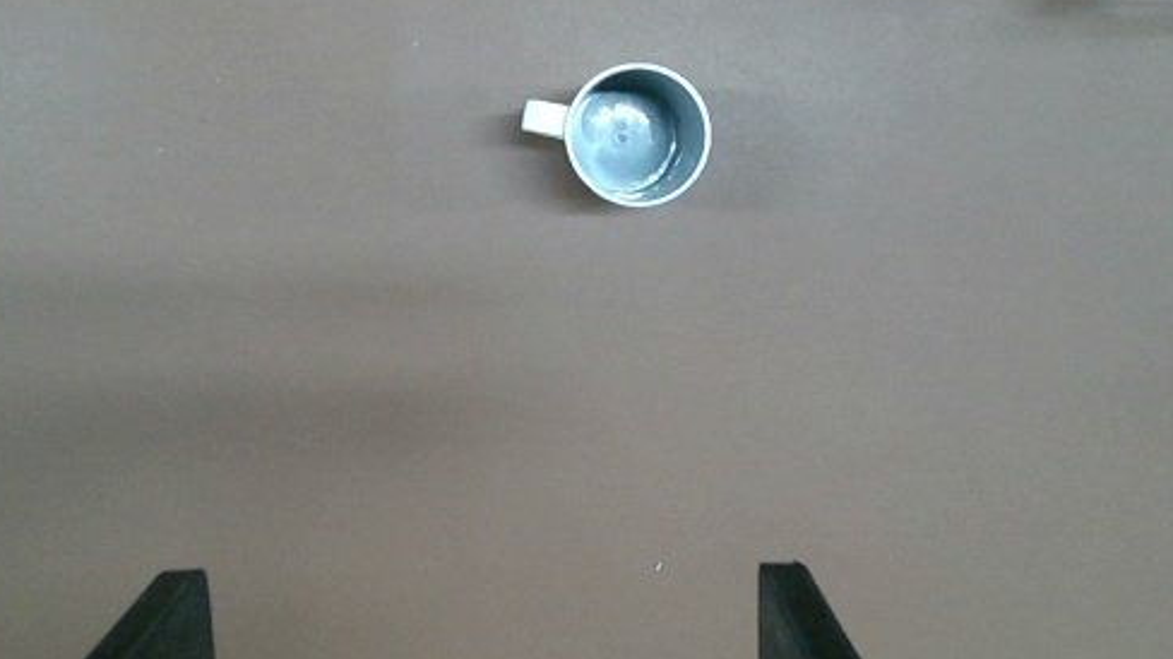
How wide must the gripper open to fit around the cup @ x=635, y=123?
approximately 9.2 cm
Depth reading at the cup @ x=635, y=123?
approximately 59.7 cm
